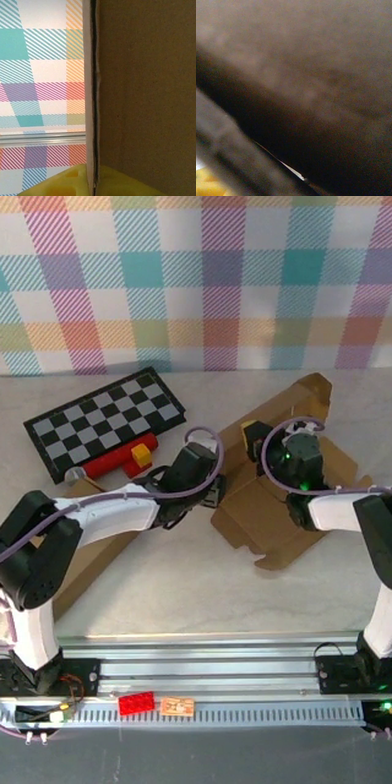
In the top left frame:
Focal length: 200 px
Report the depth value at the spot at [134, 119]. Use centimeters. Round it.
12
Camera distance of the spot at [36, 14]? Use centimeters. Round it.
37
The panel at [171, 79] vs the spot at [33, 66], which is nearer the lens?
panel at [171, 79]
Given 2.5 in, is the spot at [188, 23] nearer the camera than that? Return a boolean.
false
